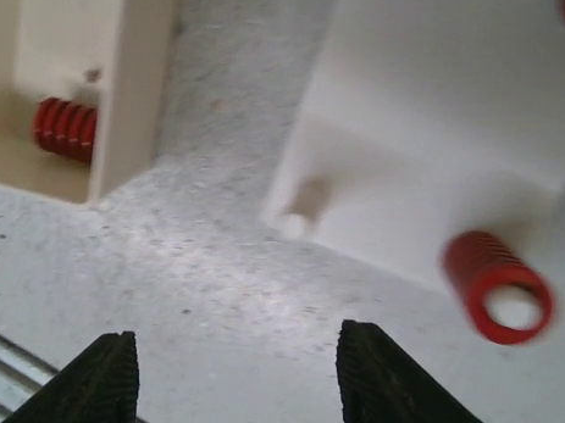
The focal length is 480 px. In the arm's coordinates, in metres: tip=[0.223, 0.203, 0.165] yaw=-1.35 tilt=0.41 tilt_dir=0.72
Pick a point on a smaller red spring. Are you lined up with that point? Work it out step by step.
Smaller red spring: pixel (64, 124)
Where the gripper would land: (294, 217)
Error right in the image ≈ -0.113 m
Error up in the image ≈ 0.049 m
Image right, in the arm's axes = (cos(yaw), sin(yaw)) = (cos(-1.35), sin(-1.35)) = (0.219, -0.976)
Image up, in the arm's axes = (-sin(yaw), cos(yaw)) = (0.976, 0.219)
Move = error right * image right + error up * image up = -0.113 * (0.219, -0.976) + 0.049 * (0.976, 0.219) = (0.023, 0.121) m
New position = tip + move = (0.223, 0.203) + (0.023, 0.121) = (0.246, 0.324) m
Length of the move = sqrt(0.023^2 + 0.121^2) = 0.123 m
Lined up (within 0.02 m)? 0.123 >= 0.02, so no
